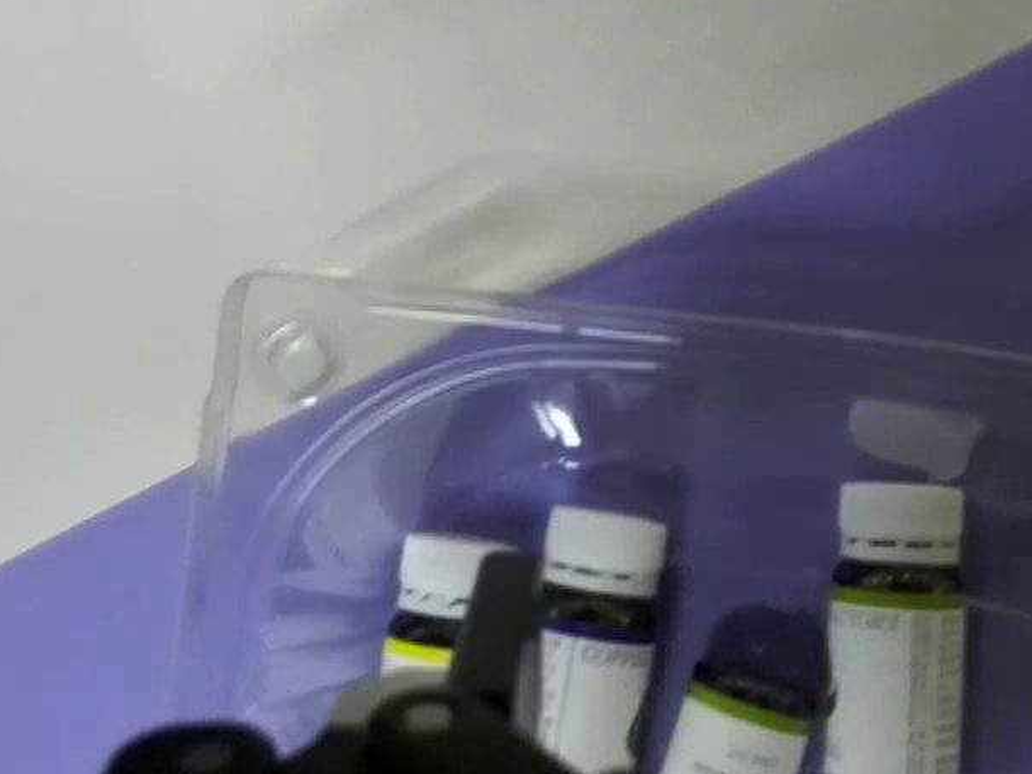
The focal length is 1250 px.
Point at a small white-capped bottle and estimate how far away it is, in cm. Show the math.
Position in the image: (895, 725)
Endpoints: (830, 677), (964, 682)
Apparent span = √((964 − 830)² + (682 − 677)²) = 134 px
Actual span ≈ 2.4 cm
Depth = focal length × actual span ÷ apparent span = 1250 × 2.4 ÷ 134 = 22.4 cm
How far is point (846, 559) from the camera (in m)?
0.229
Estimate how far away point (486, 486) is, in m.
0.243
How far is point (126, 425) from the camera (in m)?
0.249
